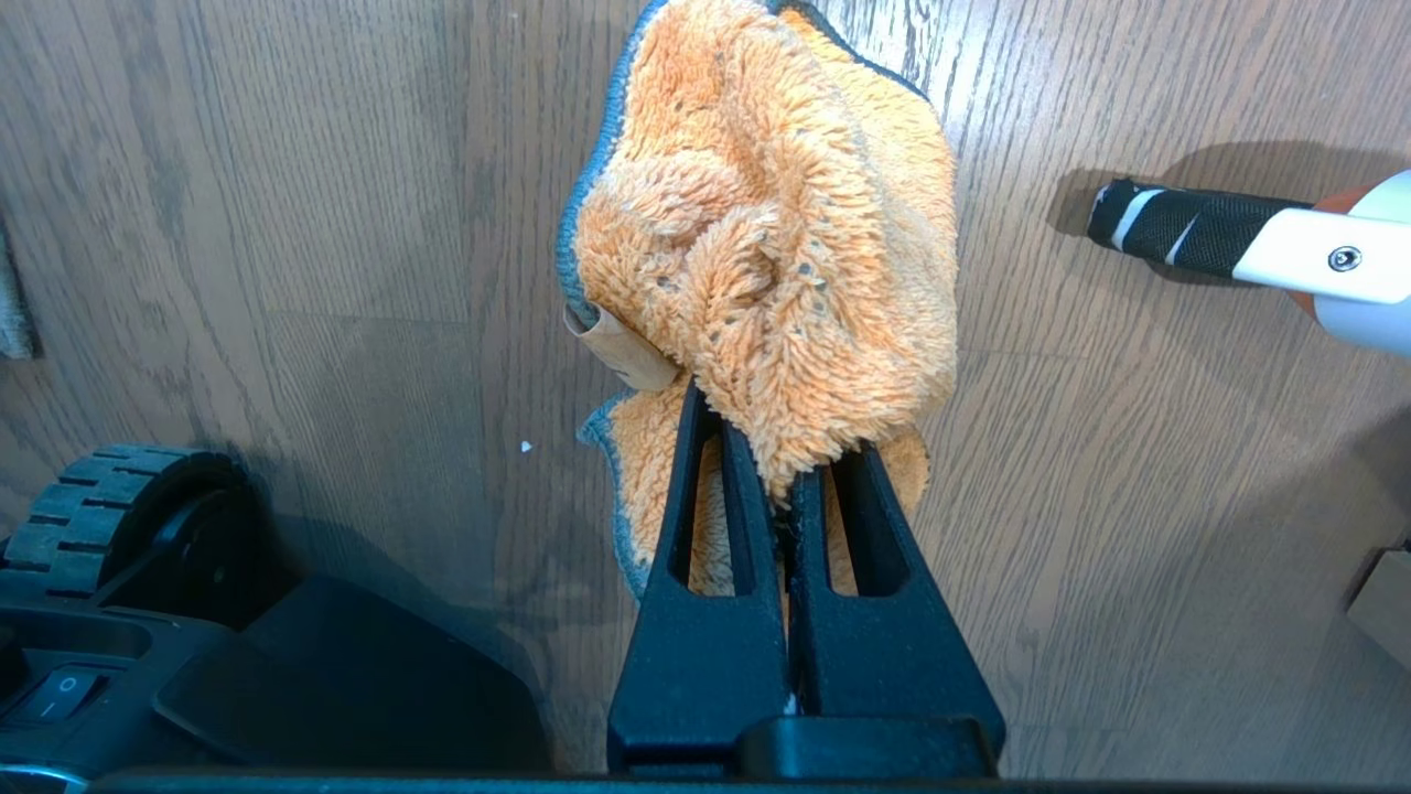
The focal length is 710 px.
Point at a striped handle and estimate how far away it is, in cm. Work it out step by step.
Location: (1187, 229)
Edge pixels: (1191, 269), (1201, 190)
Span in the image = √((1201 − 1191)² + (269 − 190)²) = 80 px
Physical span ≈ 3.5 cm
Depth = focal length × physical span / span in the image = 710 × 3.5 / 80 = 31.1 cm
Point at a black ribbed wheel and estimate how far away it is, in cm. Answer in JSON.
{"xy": [119, 492], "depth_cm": 38.0}
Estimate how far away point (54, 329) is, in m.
0.44
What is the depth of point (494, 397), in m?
0.45
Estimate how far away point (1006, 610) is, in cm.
50.5
